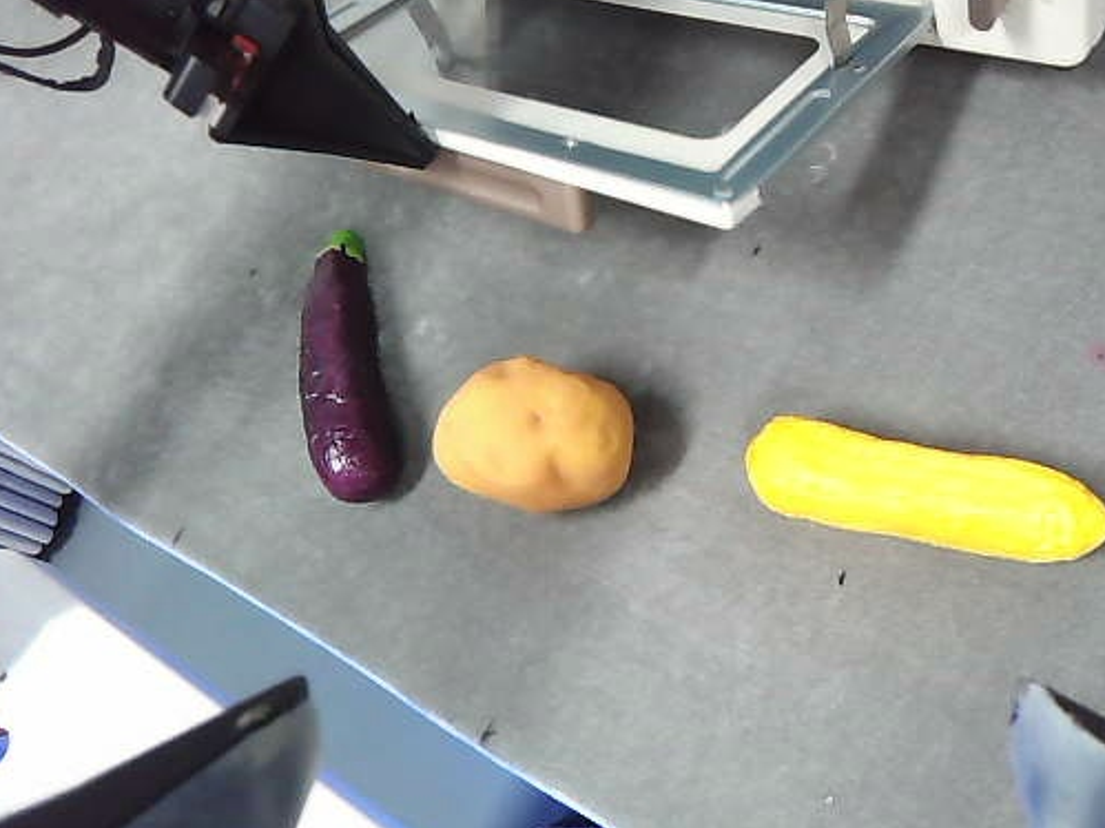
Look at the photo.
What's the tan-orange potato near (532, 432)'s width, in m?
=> 0.085 meters
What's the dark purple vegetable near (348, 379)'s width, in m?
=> 0.038 meters
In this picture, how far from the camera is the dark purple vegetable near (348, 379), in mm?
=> 473 millimeters
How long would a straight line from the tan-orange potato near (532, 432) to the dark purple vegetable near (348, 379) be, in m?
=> 0.125 meters
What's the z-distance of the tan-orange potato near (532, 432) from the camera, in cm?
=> 40.1 centimeters
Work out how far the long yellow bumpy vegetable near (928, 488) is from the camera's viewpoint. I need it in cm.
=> 35.7 centimeters
